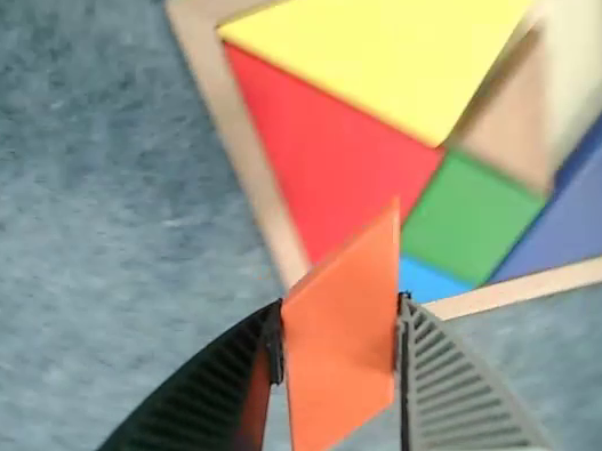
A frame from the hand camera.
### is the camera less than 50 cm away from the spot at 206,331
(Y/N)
Y.

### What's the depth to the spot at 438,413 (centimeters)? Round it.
Roughly 9 cm.

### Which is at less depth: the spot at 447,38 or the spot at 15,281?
The spot at 447,38.

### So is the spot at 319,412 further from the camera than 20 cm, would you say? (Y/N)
N.

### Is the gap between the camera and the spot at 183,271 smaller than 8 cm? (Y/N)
N.

